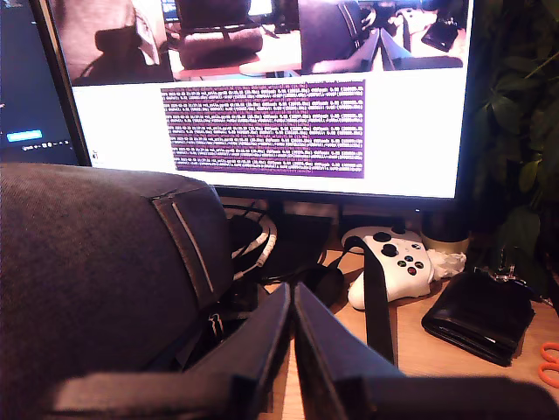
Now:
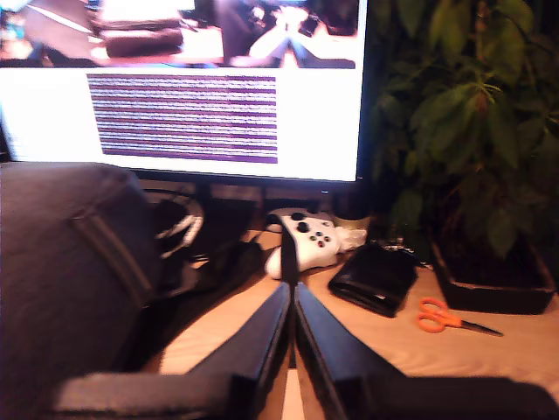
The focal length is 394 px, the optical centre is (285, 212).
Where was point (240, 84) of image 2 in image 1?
[322, 92]
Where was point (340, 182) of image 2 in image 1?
[435, 199]
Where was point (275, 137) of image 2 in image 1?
[360, 149]
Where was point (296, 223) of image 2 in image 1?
[380, 245]
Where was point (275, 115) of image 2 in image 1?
[361, 125]
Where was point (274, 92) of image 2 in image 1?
[361, 98]
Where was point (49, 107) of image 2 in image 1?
[125, 123]
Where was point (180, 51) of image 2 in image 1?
[258, 59]
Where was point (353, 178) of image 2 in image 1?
[451, 195]
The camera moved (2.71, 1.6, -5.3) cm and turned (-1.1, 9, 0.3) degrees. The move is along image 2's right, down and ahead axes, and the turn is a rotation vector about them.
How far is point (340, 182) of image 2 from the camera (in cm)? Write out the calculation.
Match in image 1: (435, 199)
Lens distortion: small
Without the rotation = (435, 199) rotated by (1.1, -9, -0.3) degrees = (368, 192)
Parallax in x = 368 - 340 = 28 px
Pixels from centre = 368 - 285 = 83 px
Depth = (focal length · move right - pixels from centre · move ahead) / parallax = (394 · 2.71 - 83 · (-5.3)) / 28 = (1067.74 - (-439.9)) / 28 = 1507.64 / 28 = 53.8 cm
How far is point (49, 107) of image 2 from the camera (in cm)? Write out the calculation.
Match in image 1: (125, 123)
Lens distortion: small
Without the rotation = (125, 123) rotated by (1.1, -9, -0.3) degrees = (46, 108)
Parallax in x = 46 - 49 = -3 px, too small to triangulate
Estimated depth ≈ 58.3 cm
